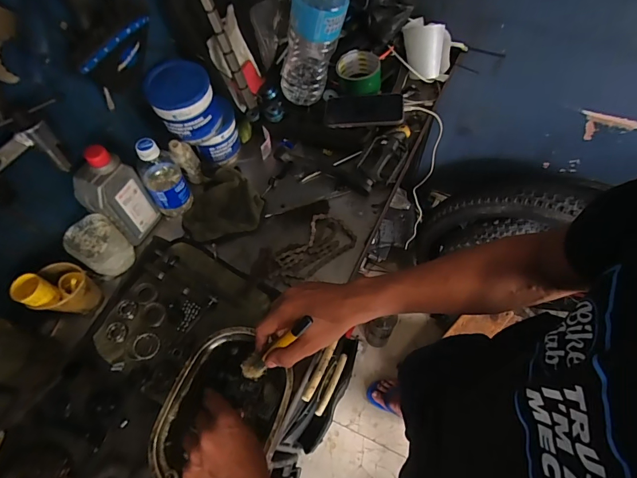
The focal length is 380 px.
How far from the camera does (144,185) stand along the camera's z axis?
63.9cm

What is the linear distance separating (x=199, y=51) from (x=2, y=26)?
0.282 m

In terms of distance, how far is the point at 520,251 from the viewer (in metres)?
0.428

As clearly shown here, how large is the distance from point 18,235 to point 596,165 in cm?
123.7

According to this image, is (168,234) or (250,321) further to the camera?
(168,234)

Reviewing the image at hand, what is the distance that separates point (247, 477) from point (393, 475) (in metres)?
1.014

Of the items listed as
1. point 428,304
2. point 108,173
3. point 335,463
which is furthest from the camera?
point 335,463

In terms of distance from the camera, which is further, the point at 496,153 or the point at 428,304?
the point at 496,153

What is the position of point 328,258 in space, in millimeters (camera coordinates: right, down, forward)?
(18, 34, 664)

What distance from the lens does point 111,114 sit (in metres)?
0.605

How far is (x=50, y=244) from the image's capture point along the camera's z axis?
0.555m

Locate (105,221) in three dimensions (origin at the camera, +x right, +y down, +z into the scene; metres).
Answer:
(-0.336, -0.027, 0.616)

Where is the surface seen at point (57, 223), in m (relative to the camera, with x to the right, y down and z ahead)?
(-0.378, -0.022, 0.569)

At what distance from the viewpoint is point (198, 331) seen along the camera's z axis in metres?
0.598

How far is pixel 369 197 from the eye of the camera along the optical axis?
2.347 ft

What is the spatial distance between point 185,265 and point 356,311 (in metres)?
0.336

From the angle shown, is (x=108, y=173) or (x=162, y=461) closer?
(x=162, y=461)

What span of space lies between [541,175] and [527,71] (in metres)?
0.336

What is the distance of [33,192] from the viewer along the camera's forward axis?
0.520 m

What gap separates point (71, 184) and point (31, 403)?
31.4 cm

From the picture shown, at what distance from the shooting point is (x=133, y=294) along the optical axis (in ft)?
2.049

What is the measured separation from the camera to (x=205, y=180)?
2.383 feet

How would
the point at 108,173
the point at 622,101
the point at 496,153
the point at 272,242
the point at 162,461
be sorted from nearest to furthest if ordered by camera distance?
the point at 162,461
the point at 108,173
the point at 272,242
the point at 622,101
the point at 496,153
